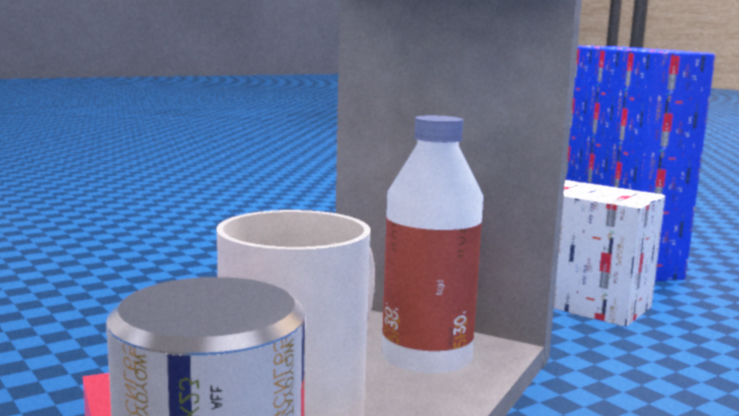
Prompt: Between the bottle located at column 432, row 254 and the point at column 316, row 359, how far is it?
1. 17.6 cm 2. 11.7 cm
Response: 2.

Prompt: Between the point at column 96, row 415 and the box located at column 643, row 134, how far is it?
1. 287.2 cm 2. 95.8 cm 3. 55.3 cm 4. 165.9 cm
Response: 3.

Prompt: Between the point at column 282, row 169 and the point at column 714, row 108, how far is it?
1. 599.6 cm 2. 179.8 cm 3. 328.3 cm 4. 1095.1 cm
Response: 2.

